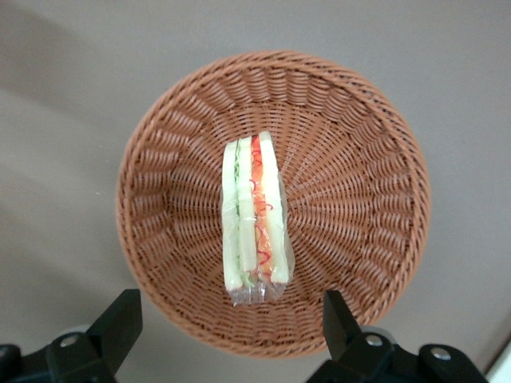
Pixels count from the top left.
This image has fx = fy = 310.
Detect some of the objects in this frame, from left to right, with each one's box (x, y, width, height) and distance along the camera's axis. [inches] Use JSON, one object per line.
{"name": "brown wicker basket", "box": [117, 51, 313, 306], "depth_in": 12.5}
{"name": "wrapped sandwich", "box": [222, 132, 72, 174], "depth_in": 8.9}

